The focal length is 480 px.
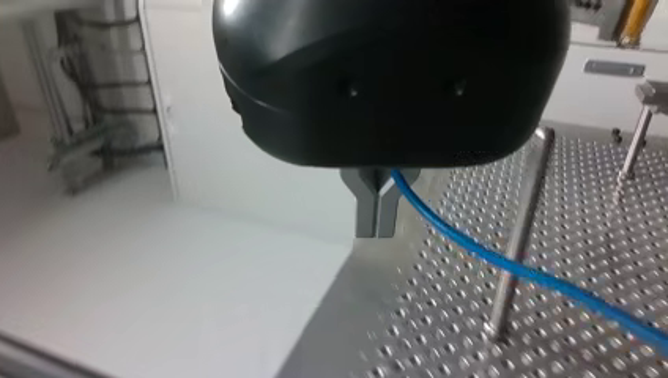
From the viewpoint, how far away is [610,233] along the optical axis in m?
0.470

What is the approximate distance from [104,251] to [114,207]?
27.2cm

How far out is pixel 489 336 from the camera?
0.350m

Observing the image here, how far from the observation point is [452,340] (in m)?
0.345

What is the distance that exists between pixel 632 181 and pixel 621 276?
0.668 feet

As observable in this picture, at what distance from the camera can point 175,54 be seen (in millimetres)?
1487

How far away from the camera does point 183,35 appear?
1.440 meters

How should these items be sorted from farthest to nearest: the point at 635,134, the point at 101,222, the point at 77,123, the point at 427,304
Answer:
the point at 77,123, the point at 101,222, the point at 635,134, the point at 427,304

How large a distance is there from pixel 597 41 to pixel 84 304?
146.2 centimetres

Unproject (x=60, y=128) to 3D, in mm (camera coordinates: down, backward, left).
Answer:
(-277, -1756, 1019)

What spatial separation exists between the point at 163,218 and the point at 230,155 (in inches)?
14.53

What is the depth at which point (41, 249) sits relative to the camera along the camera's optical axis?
156.9 cm

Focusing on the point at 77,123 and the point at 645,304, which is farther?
the point at 77,123

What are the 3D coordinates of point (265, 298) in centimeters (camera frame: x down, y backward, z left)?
(27.2, -137.8, 21.3)

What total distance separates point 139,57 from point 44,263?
0.812 m

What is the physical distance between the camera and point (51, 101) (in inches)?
67.30

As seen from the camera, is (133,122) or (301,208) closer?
(301,208)

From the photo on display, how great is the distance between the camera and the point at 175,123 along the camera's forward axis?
1621 millimetres

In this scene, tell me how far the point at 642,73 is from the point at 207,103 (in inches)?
46.62

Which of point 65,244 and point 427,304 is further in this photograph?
point 65,244

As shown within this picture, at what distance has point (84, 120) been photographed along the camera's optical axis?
6.198 feet

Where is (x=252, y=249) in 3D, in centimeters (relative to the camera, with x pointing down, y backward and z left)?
(15.0, -157.3, 28.5)

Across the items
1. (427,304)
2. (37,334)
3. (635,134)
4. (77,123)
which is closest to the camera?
(427,304)
